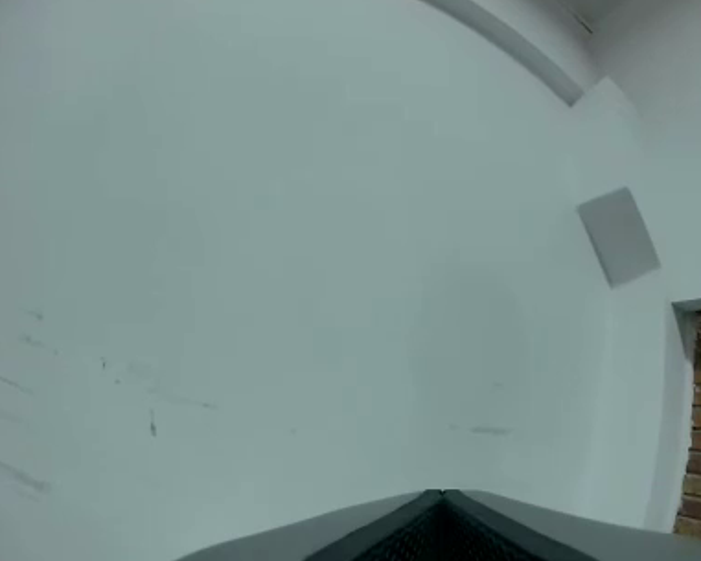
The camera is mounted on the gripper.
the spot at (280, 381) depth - 12.4 in
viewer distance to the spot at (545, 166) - 22.4 in
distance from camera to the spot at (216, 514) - 9.8 in
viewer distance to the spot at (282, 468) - 11.1 in
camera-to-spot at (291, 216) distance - 14.9 in
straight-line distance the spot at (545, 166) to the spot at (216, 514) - 34.9 in
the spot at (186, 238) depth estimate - 13.4 in
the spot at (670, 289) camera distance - 14.9 in
